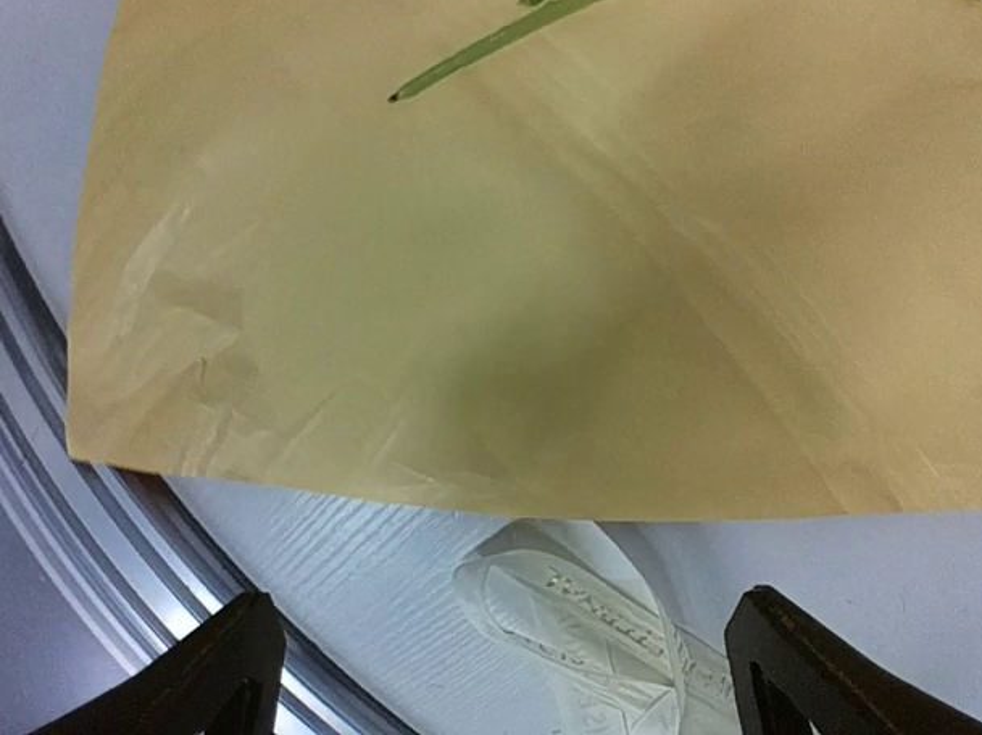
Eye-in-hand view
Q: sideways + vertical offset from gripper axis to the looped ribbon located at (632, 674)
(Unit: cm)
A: 4.8 right, 11.0 down
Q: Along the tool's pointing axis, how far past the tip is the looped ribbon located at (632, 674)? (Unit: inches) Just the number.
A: 2.0
